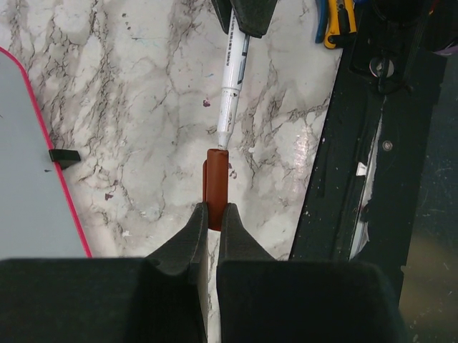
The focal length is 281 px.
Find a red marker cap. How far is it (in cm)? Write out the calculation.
Position in the image: (216, 181)
Opposite edges: (214, 229), (216, 149)
Apparent size = √((216 − 214)² + (229 − 149)²) = 80 px
Physical size ≈ 3.9 cm
Distance from the camera = focal length × physical size ÷ apparent size = 281 × 3.9 ÷ 80 = 13.7 cm
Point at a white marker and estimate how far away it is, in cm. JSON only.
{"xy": [231, 79], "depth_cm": 12.9}
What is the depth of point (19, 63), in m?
0.302
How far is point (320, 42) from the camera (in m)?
0.345
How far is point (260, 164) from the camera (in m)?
0.320
